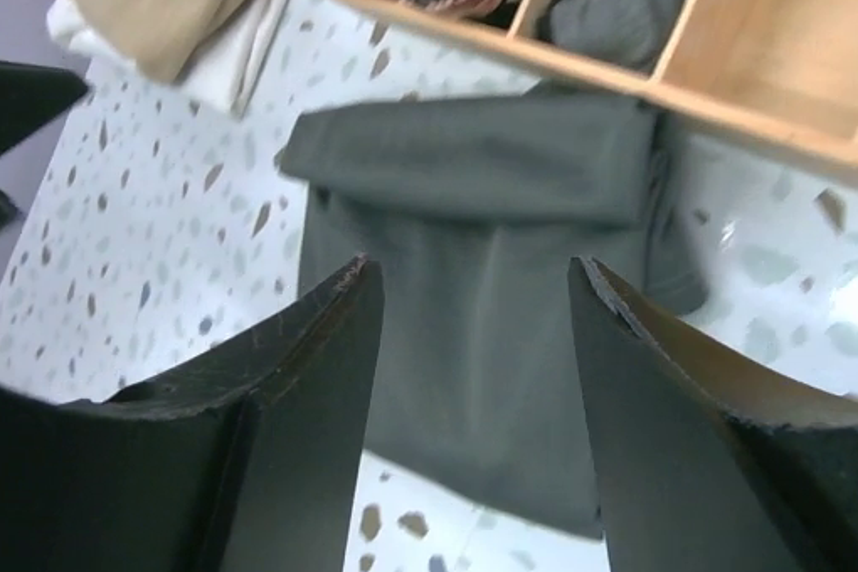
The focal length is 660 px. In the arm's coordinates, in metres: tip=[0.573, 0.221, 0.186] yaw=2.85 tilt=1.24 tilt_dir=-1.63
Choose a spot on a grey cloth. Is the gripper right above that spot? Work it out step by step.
Grey cloth: pixel (471, 195)
Where the gripper would land: (690, 326)
Error right in the picture ≈ -0.075 m
Error up in the picture ≈ 0.057 m
Picture right, in the arm's axes = (cos(yaw), sin(yaw)) = (cos(2.85), sin(2.85)) = (-0.958, 0.287)
Picture up, in the arm's axes = (-sin(yaw), cos(yaw)) = (-0.287, -0.958)
Move = error right * picture right + error up * picture up = -0.075 * (-0.958, 0.287) + 0.057 * (-0.287, -0.958) = (0.055, -0.076) m
New position = tip + move = (0.573, 0.221) + (0.055, -0.076) = (0.628, 0.145) m
Distance to move = sqrt(0.055^2 + (-0.076)^2) = 0.094 m
Lined up (within 0.02 m)? 0.094 >= 0.02, so no
